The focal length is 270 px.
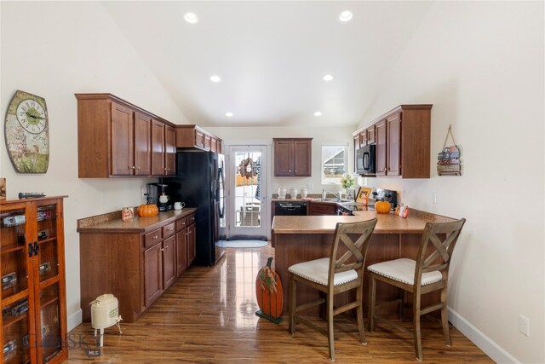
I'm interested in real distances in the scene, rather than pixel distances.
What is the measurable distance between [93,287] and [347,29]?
3988mm

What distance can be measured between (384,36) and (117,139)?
3.35 meters

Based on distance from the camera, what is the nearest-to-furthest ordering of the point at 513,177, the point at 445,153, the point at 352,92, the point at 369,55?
the point at 513,177
the point at 445,153
the point at 369,55
the point at 352,92

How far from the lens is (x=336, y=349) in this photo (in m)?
2.24

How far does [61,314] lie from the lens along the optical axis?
6.91ft

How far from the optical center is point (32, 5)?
7.13 feet

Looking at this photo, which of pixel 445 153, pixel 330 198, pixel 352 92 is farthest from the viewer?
pixel 330 198

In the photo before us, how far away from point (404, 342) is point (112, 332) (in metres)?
2.63

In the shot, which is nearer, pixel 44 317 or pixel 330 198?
pixel 44 317

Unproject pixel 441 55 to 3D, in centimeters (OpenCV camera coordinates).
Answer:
(177, -132, 281)

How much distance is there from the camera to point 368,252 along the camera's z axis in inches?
108

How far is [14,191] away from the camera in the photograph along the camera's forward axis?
2018mm

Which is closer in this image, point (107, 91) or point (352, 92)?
point (107, 91)

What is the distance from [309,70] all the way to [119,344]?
3.95 metres

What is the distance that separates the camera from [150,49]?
11.7 ft

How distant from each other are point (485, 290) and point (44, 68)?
411 cm

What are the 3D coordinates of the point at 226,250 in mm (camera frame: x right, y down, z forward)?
(-891, 1308, 5148)

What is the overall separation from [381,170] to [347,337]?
82.7 inches

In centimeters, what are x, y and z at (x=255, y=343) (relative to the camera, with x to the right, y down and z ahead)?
(-15, 139, 232)

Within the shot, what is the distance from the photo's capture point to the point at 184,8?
299 centimetres

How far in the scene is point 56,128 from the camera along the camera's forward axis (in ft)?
7.84

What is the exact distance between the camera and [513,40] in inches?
76.9
